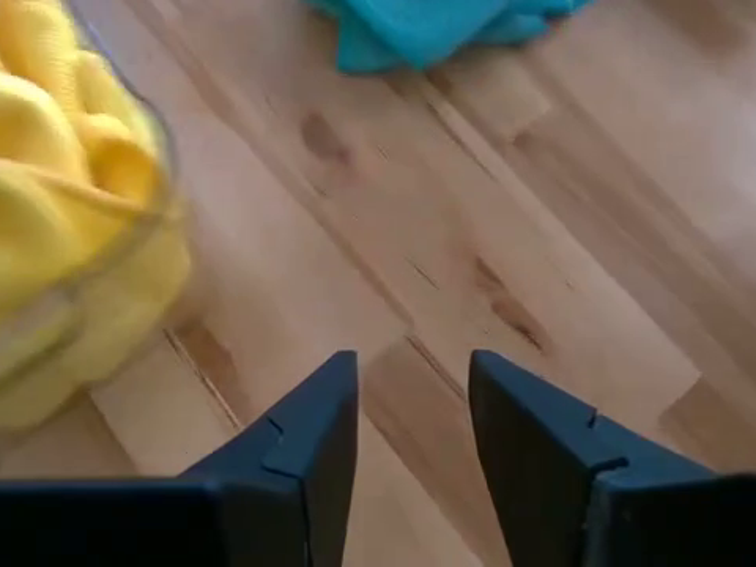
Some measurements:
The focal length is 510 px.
- Someone directly behind the camera, looking where it looks, wants to face the yellow microfiber towel located at (25, 260). Should they turn right or left?
= left
- If this photo were cut into a left photo and a right photo, which one, left or right, would the yellow microfiber towel located at (25, 260) mostly be missing from?
= right
